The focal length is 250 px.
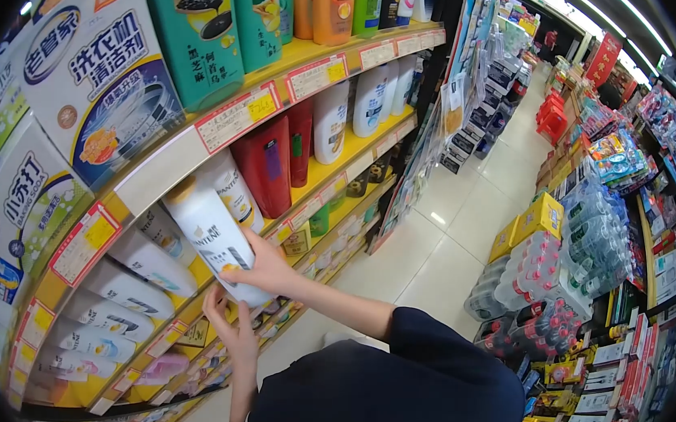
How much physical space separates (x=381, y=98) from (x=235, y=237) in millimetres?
417

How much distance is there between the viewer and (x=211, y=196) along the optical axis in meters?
0.254

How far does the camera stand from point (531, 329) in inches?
31.31

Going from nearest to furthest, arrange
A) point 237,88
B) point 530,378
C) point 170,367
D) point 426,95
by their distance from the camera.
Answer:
point 237,88 → point 170,367 → point 426,95 → point 530,378

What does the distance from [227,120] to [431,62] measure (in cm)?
53.9

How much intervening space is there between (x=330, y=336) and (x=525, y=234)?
4.192 ft

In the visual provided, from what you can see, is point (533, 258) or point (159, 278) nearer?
point (159, 278)

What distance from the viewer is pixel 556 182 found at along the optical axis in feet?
4.828

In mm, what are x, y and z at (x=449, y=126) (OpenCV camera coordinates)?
(313, -240, 615)

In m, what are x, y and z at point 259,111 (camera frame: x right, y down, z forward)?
(-0.080, -0.102, 0.230)

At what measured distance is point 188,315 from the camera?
354mm

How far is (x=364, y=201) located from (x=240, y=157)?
583 mm

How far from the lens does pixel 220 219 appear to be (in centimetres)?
26.5

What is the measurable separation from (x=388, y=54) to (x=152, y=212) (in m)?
0.422

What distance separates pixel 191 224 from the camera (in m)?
0.239

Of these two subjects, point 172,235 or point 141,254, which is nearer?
point 141,254

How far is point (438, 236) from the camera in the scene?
1614mm

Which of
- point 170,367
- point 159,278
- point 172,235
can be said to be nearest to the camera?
point 159,278

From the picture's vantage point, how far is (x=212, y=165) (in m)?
0.252

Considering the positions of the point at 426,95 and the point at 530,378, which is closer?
the point at 426,95

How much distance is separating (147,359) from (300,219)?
1.397 feet

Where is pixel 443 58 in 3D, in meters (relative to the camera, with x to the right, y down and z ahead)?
(0.261, -0.382, 0.489)

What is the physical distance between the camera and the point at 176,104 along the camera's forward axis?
0.529 feet
